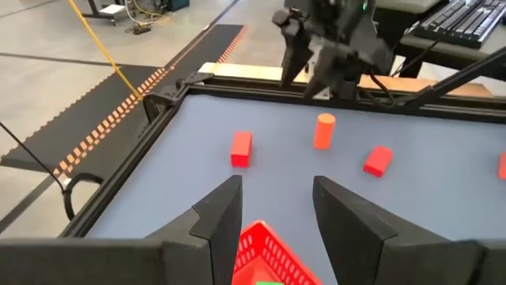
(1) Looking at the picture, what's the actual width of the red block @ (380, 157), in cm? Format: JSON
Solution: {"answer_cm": 3.1}
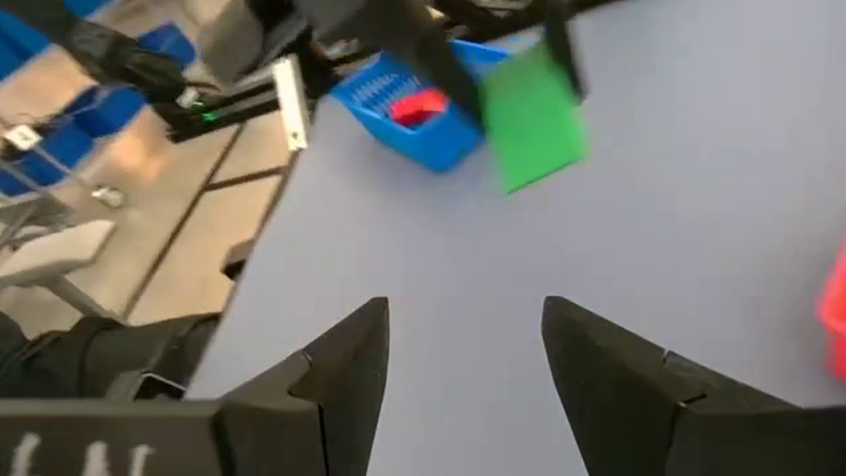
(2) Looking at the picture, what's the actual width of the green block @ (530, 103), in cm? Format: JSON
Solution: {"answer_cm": 3.3}
